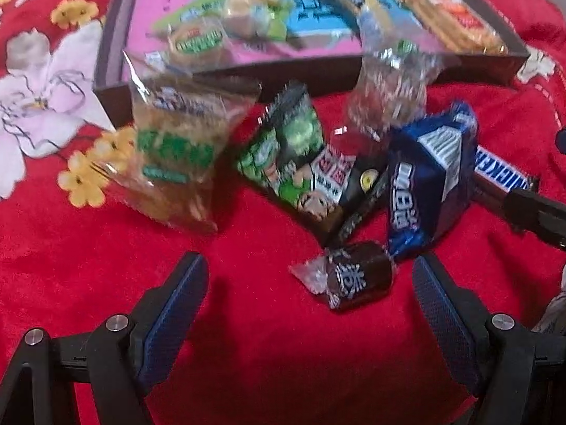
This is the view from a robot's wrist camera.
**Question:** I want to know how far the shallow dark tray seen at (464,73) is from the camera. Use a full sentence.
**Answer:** In this image, the depth of the shallow dark tray seen at (464,73) is roughly 19.8 centimeters.

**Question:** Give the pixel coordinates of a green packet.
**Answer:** (292,153)

